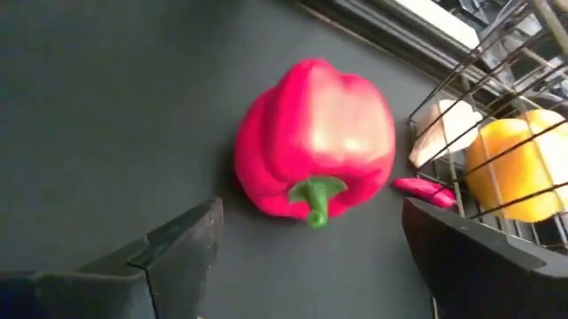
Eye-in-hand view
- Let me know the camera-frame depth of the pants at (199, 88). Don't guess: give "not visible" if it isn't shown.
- not visible
